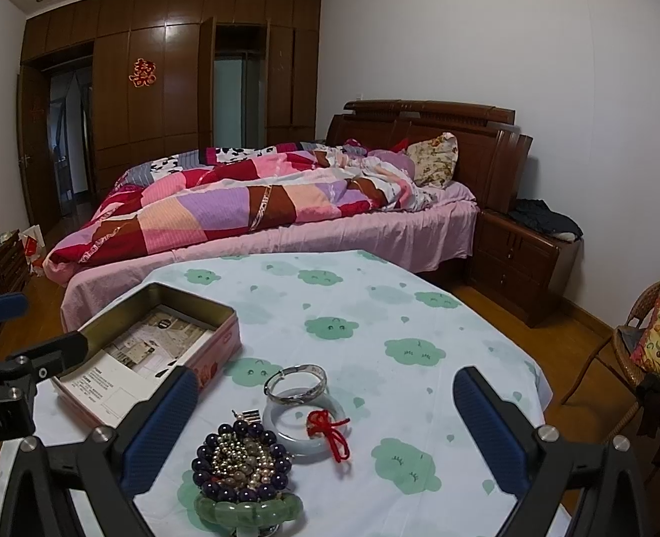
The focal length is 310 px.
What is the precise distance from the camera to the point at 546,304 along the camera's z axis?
131.5 cm

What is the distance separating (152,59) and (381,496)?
3.630m

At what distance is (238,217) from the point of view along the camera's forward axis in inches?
40.05

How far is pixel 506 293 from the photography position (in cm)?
143.3

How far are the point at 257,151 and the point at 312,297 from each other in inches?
82.54

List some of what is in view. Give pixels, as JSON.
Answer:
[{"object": "red cord", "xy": [329, 432]}, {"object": "pale bangle", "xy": [302, 423]}, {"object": "silver bangle", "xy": [297, 382]}, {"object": "green bracelet", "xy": [248, 508]}]

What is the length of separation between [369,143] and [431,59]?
89.4cm

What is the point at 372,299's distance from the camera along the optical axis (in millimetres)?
432

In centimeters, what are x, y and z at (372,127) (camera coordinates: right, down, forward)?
(36.5, -119.1, 237.4)

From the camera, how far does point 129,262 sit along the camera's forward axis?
0.815 metres

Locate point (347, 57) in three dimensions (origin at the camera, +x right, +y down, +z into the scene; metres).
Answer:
(0.204, -2.248, 2.702)

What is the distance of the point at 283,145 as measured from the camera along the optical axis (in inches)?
92.22

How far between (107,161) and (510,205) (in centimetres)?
354.2

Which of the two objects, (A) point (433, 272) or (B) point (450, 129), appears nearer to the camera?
(A) point (433, 272)

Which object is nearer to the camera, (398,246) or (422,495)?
(422,495)

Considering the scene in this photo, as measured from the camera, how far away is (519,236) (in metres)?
1.318

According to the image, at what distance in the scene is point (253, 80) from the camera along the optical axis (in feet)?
10.597

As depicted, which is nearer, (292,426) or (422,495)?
(422,495)
